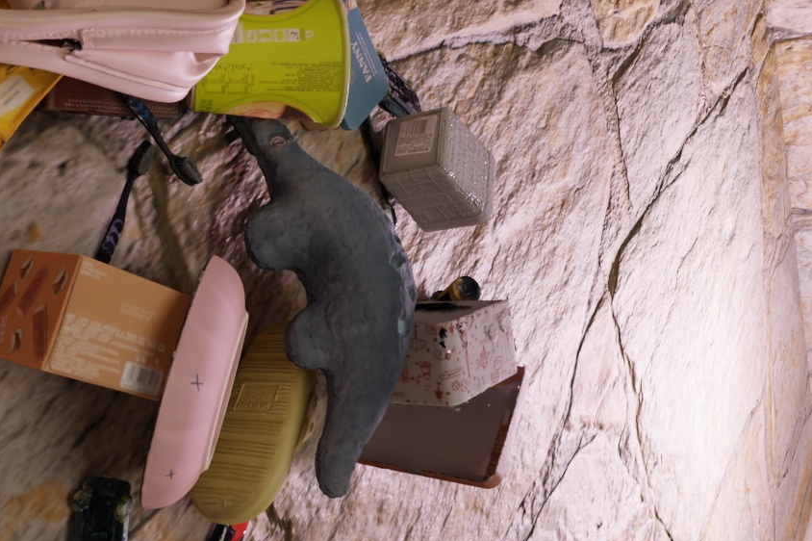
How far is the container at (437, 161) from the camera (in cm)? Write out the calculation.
Endpoints: (437, 109), (437, 231)
Actual size ≈ 13.2 cm
Size in the image = 231 - 109 = 122 px
Focal length ≈ 880 px
Distance from the camera = focal length · actual size / size in the image = 880 · 13.2 / 122 = 95.2 cm
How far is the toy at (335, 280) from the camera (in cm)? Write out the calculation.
Endpoints: (231, 118), (345, 495)
Actual size ≈ 33.6 cm
Size in the image = √((345 - 231)² + (495 - 118)²) = 394 px
Distance from the camera = focal length · actual size / size in the image = 880 · 33.6 / 394 = 75.0 cm
